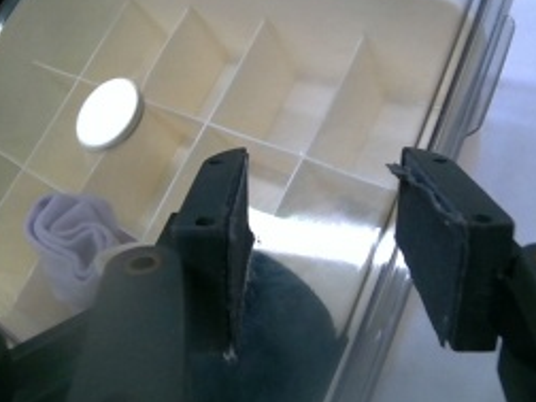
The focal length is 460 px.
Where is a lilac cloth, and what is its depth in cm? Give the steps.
Pixel: (73, 230)
Opposite edges: (48, 277), (99, 198)
Size in pixels = √((99 - 48)² + (277 - 198)²) = 94 px
Physical size ≈ 4.1 cm
Distance = focal length × physical size / size in pixels = 460 × 4.1 / 94 = 20.1 cm
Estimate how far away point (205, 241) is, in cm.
7.1
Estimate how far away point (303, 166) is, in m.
0.20
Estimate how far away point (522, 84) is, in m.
0.22
